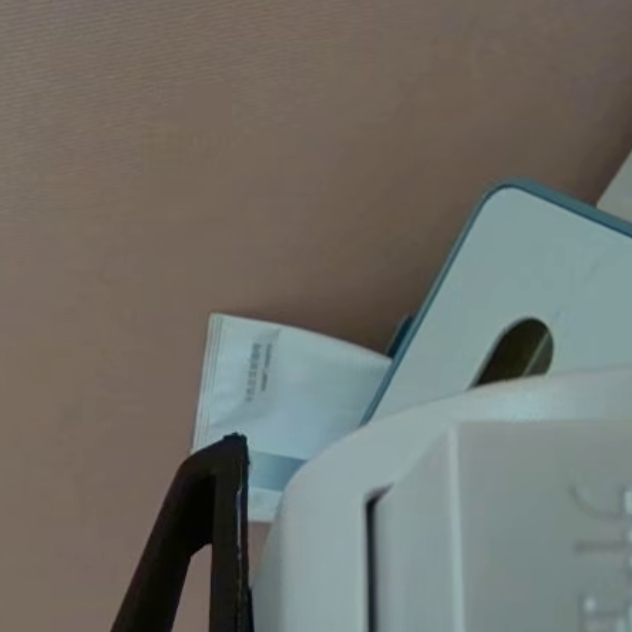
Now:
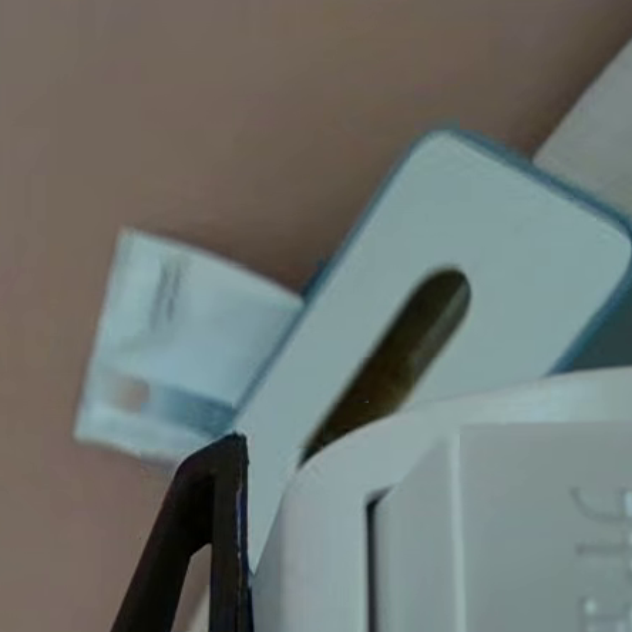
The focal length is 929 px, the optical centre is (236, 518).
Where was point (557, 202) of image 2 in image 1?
[628, 245]
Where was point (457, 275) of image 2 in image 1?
[538, 325]
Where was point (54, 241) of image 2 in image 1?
[150, 333]
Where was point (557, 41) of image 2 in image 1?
[616, 78]
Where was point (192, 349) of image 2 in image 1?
[289, 415]
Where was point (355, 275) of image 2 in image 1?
[438, 332]
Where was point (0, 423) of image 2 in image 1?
[116, 505]
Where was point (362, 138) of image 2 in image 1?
[432, 198]
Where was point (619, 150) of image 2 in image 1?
out of view
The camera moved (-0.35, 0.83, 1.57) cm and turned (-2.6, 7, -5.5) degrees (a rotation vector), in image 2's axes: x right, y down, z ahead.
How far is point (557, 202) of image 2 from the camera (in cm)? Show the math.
In image 1: (628, 245)
Lens distortion: small
Without the rotation = (628, 245) rotated by (2.6, -7, 5.5) degrees = (530, 244)
Parallax in y = 244 − 202 = 42 px
Pixels from centre = 244 − 518 = -274 px
Depth = (focal length × move down − pixels from centre × move ahead) / parallax = (929 × 0.83 − (-274) × 1.57) / 42 = (771.07 − (-430.18)) / 42 = 1201.25 / 42 = 28.6 cm
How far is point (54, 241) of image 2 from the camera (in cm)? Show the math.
In image 1: (150, 333)
Lens distortion: small
Without the rotation = (150, 333) rotated by (2.6, -7, 5.5) degrees = (53, 272)
Parallax in y = 272 − 241 = 31 px
Pixels from centre = 272 − 518 = -246 px
Depth = (focal length × move down − pixels from centre × move ahead) / parallax = (929 × 0.83 − (-246) × 1.57) / 31 = (771.07 − (-386.22)) / 31 = 1157.29 / 31 = 37.3 cm
